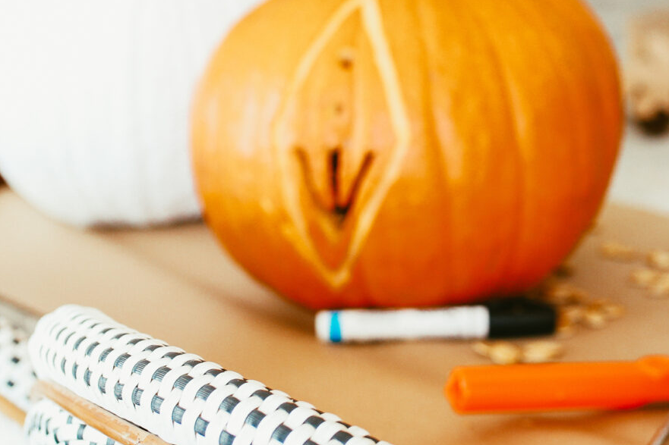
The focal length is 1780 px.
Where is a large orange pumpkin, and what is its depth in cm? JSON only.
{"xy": [408, 133], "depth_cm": 95.1}
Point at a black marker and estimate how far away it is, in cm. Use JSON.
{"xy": [438, 324], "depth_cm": 96.1}
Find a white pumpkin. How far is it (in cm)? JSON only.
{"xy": [115, 56], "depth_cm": 112.5}
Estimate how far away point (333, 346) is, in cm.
95.6
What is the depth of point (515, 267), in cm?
99.9
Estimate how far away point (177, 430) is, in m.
0.64
